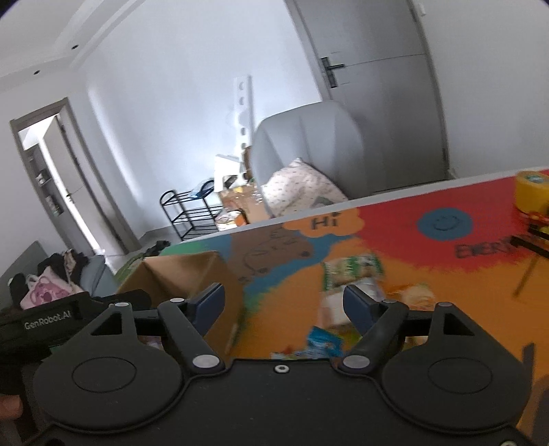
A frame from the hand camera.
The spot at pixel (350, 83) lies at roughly 1.576 m from the camera.
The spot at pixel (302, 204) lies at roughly 0.993 m from the camera.
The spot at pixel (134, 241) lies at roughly 2.698 m from the camera.
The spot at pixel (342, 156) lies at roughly 0.958 m from the camera.
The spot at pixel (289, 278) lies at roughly 0.387 m from the camera.
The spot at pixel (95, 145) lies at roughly 2.196 m from the camera.
